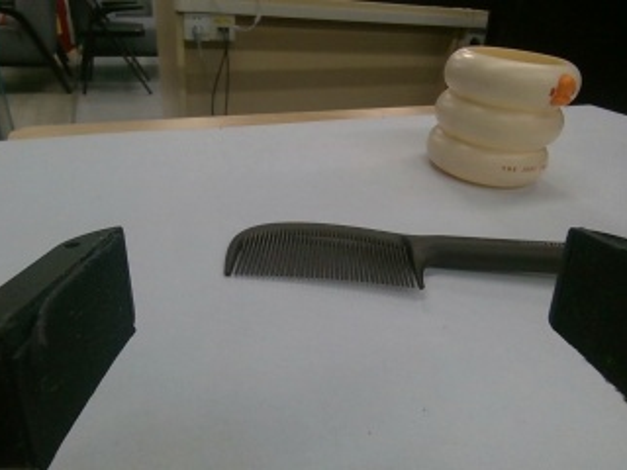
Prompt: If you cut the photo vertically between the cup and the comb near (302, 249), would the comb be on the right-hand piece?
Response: no

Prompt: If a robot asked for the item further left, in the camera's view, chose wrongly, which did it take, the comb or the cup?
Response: the cup

